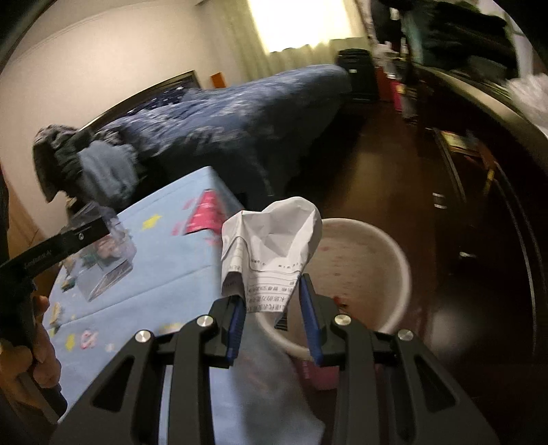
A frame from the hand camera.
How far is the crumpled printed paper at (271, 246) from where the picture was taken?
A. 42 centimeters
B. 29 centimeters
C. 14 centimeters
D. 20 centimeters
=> C.
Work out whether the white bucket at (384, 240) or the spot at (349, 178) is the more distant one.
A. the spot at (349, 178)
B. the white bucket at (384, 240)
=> A.
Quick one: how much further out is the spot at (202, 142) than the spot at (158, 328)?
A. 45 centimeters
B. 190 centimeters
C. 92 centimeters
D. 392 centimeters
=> A.
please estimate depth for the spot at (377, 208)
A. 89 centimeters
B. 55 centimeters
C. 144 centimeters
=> A.
